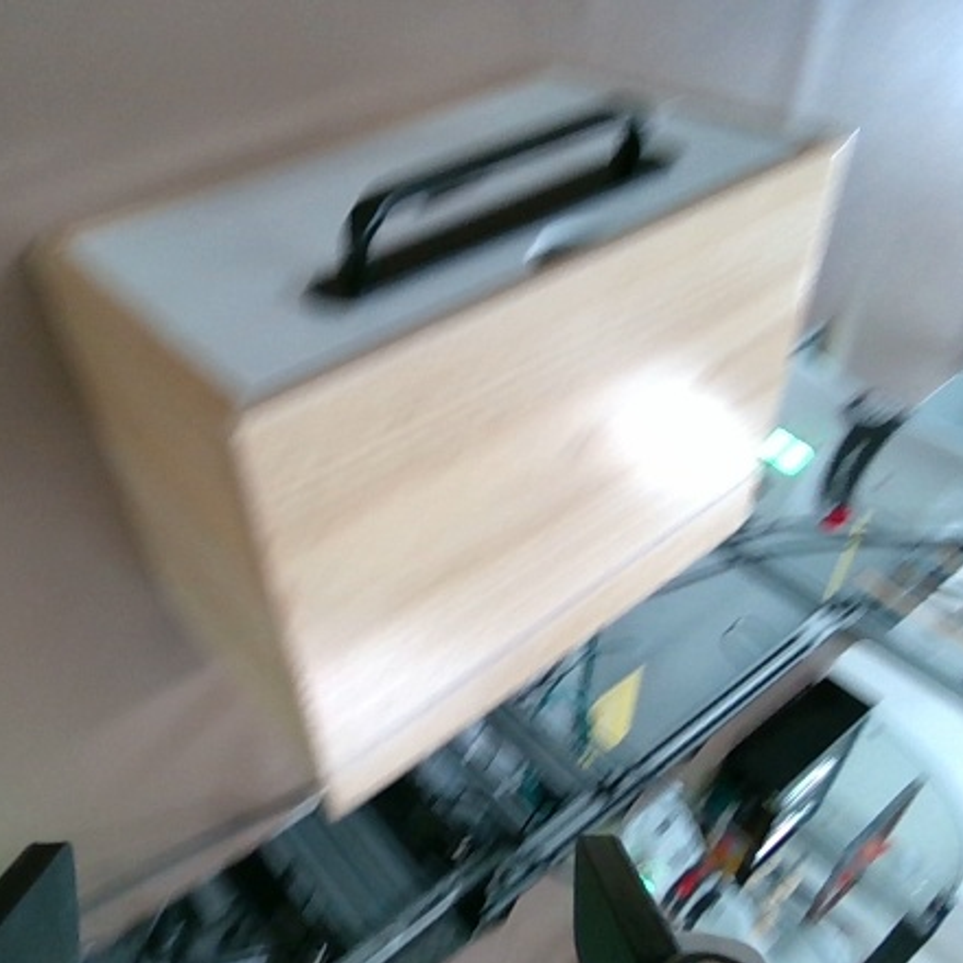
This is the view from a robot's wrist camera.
(1) Estimate how far from the lens the handle is. Report lengths in cm. Number only.
Solution: 36.1
(2) How much jaw opening does the handle require? Report lengths in cm. Number only.
Solution: 3.8
